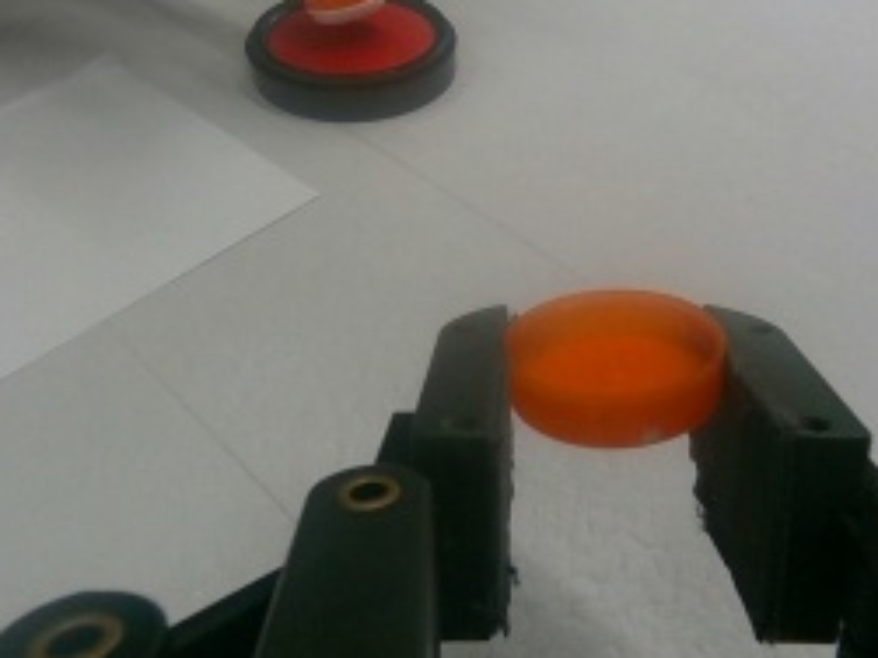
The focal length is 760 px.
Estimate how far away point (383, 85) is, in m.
0.234
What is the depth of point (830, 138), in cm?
24.7
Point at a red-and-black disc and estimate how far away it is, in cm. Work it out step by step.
Pixel: (362, 71)
Edge pixels: (250, 62), (453, 54)
Apparent size = √((453 − 250)² + (62 − 54)²) = 203 px
True size ≈ 6.4 cm
Distance = focal length × true size / apparent size = 760 × 6.4 / 203 = 24.0 cm
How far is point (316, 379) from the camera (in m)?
0.171
